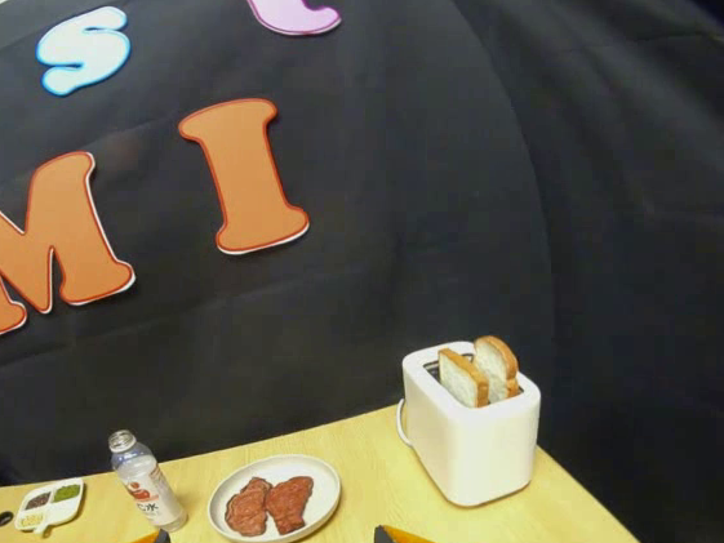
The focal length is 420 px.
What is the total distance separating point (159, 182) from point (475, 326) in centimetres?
67.4

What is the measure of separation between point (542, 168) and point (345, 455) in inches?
28.21

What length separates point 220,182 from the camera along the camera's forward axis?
68.0 cm

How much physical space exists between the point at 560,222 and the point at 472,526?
2.055 feet

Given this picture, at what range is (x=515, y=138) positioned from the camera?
0.782 m

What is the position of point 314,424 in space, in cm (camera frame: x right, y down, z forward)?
(-8.9, 34.8, 77.0)

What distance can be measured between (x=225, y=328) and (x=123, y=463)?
13.22 inches

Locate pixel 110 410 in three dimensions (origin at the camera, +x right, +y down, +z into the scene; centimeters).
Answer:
(-49.5, 30.2, 66.1)

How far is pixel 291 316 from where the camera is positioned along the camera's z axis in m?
0.735

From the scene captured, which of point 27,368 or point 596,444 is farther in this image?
point 596,444

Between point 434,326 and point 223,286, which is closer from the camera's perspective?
point 223,286

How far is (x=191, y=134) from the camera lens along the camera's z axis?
657mm

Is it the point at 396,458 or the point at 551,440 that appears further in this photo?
the point at 551,440

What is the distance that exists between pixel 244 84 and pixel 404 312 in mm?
571

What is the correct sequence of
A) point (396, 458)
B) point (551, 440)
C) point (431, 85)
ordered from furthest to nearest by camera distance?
point (551, 440), point (431, 85), point (396, 458)

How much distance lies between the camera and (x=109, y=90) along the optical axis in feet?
1.967

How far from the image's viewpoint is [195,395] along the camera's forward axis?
2.307ft

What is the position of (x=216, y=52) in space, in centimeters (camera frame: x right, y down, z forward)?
(-23.4, -49.3, 65.2)

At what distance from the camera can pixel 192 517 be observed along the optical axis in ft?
1.586

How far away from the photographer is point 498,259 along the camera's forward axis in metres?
0.806

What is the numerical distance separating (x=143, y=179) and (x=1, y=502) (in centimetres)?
87.7

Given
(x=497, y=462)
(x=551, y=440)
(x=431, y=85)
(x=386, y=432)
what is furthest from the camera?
(x=551, y=440)

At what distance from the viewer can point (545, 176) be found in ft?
2.474
